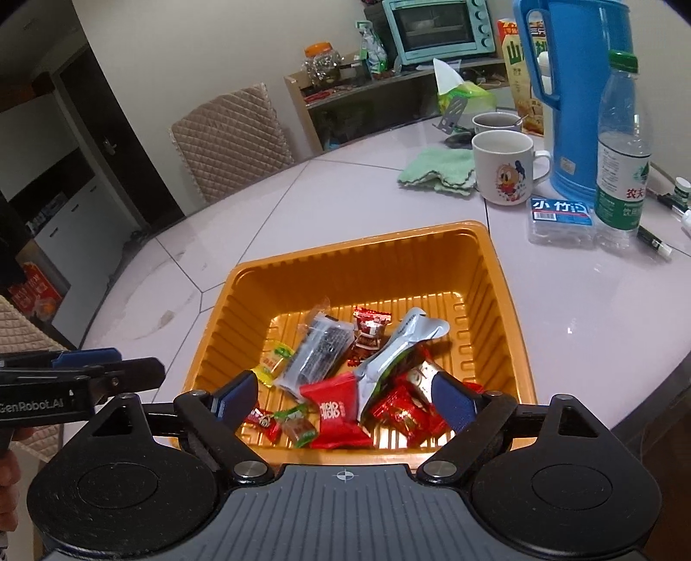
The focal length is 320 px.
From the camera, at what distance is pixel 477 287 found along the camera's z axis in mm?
267

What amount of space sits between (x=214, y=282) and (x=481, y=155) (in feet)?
1.389

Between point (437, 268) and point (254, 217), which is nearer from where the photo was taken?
point (437, 268)

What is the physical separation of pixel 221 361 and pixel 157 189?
318.4 centimetres

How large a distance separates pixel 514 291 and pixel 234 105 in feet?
3.998

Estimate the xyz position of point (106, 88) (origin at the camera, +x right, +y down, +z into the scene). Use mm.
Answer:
(-2204, -1940, 1871)

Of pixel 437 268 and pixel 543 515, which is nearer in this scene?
pixel 543 515

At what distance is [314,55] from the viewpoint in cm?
102.8

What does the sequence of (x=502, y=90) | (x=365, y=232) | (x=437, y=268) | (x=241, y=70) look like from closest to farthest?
1. (x=437, y=268)
2. (x=365, y=232)
3. (x=502, y=90)
4. (x=241, y=70)

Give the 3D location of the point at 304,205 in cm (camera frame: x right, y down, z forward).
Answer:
(-7.2, -16.5, 55.0)

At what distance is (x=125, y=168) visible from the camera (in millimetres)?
2472

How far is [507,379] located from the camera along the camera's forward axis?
0.190 meters

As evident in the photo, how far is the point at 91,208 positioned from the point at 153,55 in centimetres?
189.7

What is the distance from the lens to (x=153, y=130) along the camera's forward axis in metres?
1.172

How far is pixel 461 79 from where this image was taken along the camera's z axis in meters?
0.526

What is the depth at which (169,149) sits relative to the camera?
4.143 feet

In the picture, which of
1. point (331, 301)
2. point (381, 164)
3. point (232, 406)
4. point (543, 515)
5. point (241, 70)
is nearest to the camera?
point (543, 515)

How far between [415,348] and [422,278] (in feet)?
0.284

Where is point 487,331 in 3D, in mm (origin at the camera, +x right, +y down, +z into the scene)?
(112, 26, 237)

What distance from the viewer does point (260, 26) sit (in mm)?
985

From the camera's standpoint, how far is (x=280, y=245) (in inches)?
19.06

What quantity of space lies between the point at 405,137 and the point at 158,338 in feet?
2.040

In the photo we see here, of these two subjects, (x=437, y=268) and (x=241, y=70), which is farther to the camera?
(x=241, y=70)
